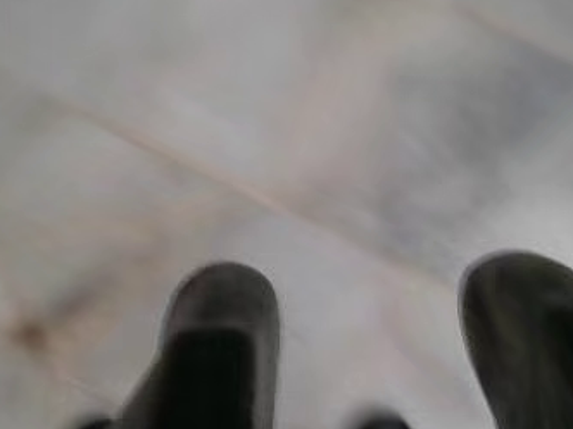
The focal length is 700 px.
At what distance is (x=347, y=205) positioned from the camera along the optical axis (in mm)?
663

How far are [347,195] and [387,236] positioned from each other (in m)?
0.055

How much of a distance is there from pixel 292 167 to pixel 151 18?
0.256m

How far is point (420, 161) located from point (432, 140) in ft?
0.077

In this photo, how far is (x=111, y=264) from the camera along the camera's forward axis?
683mm

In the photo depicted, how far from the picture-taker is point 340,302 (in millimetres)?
644

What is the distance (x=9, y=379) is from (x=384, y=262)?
1.242 ft

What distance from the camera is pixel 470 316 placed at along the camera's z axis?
0.098 metres

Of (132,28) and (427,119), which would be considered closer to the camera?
(427,119)

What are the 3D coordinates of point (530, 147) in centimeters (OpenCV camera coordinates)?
(22.7, -6.2, 65.4)

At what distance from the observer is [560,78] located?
677 millimetres

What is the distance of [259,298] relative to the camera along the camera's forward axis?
0.104m

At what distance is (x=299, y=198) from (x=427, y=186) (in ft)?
0.396

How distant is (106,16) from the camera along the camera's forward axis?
0.801 m

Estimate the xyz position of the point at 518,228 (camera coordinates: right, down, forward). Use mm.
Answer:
(212, 13, 636)

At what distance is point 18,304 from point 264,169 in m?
0.280

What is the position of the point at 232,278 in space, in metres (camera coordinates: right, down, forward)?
(-0.008, 0.010, 0.104)

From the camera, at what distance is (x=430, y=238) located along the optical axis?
0.646 m

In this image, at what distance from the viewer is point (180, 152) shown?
71.3 centimetres
